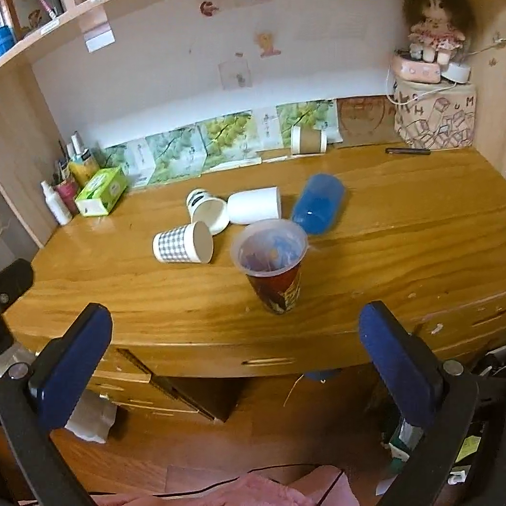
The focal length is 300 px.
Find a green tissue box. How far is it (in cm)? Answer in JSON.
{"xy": [99, 196], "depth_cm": 65.5}
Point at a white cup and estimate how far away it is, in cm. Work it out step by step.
Pixel: (246, 207)
Endpoints: (227, 210), (280, 202)
Size in the image = √((280 − 227)² + (210 − 202)²) = 54 px
Real size ≈ 9.2 cm
Distance from the camera = focal length × real size ÷ size in the image = 300 × 9.2 ÷ 54 = 51.1 cm
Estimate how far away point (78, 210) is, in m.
0.737
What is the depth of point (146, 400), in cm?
66.6
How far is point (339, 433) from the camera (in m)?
0.750
